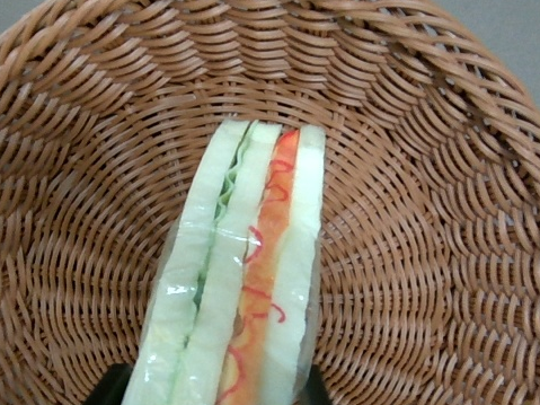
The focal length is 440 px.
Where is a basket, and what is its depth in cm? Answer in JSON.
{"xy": [23, 191], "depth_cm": 20.8}
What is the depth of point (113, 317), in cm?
22.6
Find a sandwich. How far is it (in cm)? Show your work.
Location: (247, 282)
Edges: (150, 301), (311, 342)
Size in pixels = √((311 − 150)² + (342 − 301)²) = 166 px
Real size ≈ 5.3 cm
Distance from the camera = focal length × real size ÷ size in pixels = 440 × 5.3 ÷ 166 = 14.0 cm
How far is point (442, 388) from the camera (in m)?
0.22
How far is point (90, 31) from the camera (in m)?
0.17
